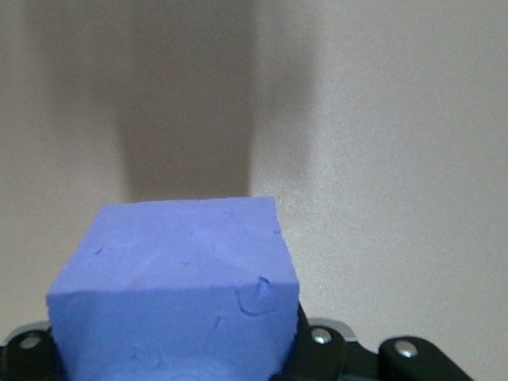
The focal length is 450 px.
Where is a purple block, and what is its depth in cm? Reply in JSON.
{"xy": [172, 302], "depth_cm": 10.7}
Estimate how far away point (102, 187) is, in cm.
24.2
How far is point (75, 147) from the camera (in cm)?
24.0
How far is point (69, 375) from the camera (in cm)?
10.8
